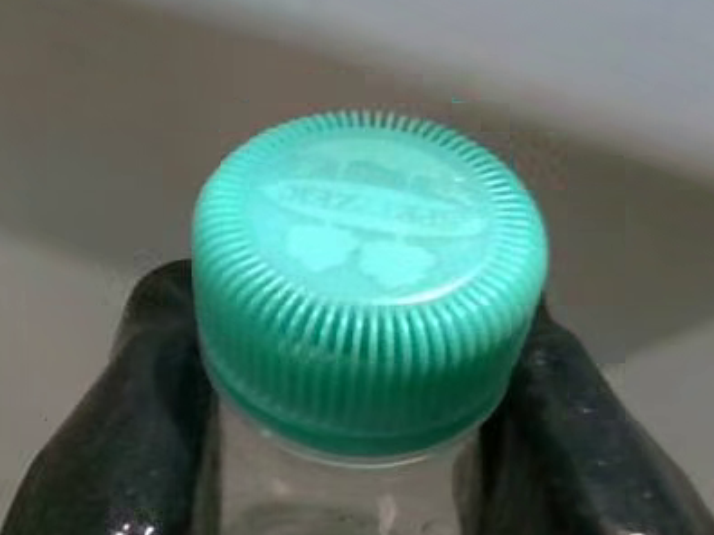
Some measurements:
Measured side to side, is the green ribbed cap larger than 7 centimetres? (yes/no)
No
